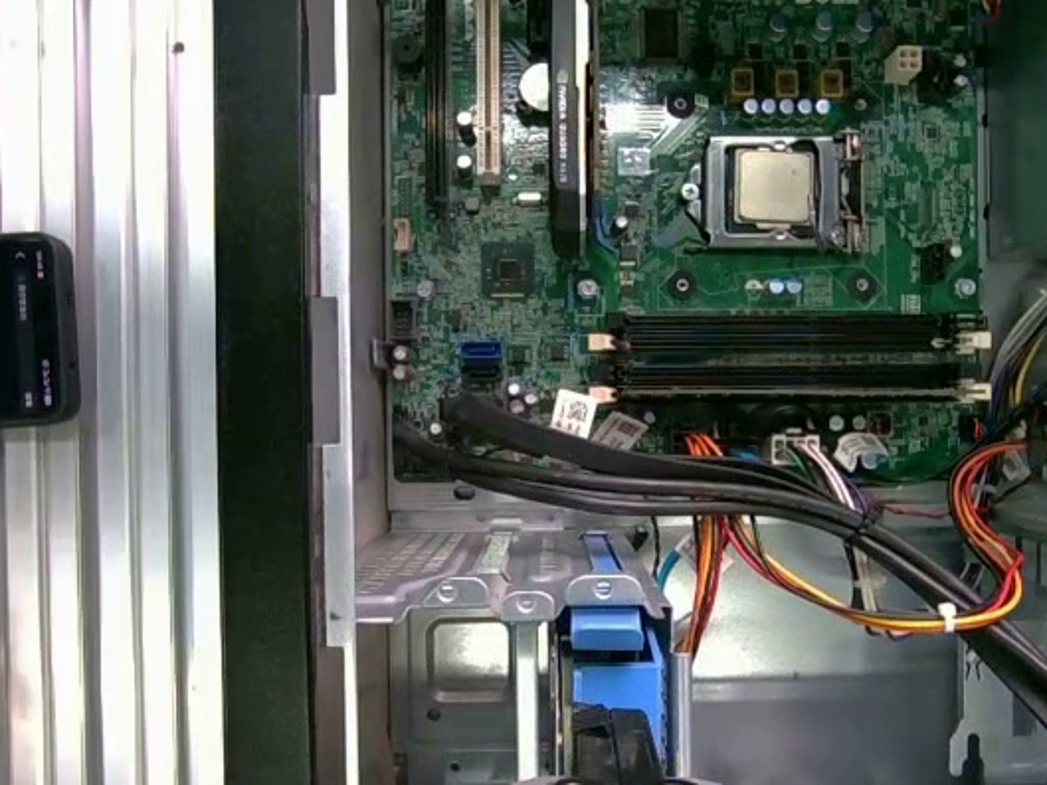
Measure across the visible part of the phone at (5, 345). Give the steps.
Actual size: about 7.9 cm
Opposite edges: (5, 234), (5, 426)
Size in the image = 426 - 234 = 192 px
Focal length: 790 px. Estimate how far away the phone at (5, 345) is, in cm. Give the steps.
Depth = focal length * actual size / size in the image = 790 * 7.9 / 192 = 32.5 cm
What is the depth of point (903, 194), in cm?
32.2
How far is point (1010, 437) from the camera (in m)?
0.310
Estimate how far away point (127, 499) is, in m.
0.333
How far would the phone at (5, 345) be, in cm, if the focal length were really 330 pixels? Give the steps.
Depth = focal length * actual size / size in the image = 330 * 7.9 / 192 = 13.6 cm
